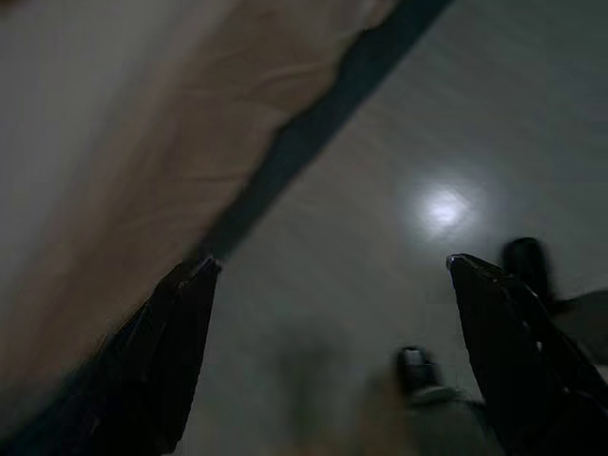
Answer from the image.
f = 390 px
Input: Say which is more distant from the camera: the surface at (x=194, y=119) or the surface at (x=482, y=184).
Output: surface at (x=482, y=184)
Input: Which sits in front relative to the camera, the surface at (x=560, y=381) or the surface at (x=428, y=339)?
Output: surface at (x=560, y=381)
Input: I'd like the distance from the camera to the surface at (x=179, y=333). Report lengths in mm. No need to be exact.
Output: 80
